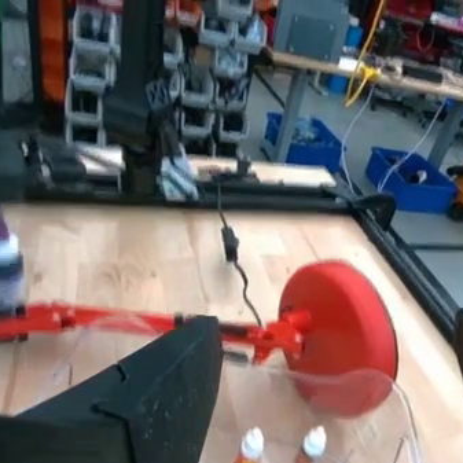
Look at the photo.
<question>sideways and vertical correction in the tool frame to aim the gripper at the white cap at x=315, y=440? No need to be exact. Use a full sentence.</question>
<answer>The gripper should go 1 centimetre to the right and 23 centimetres down.</answer>
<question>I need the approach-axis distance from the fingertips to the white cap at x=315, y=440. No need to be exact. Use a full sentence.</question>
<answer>The gripper's remaining advance to be level with the white cap at x=315, y=440 is 20 centimetres.</answer>
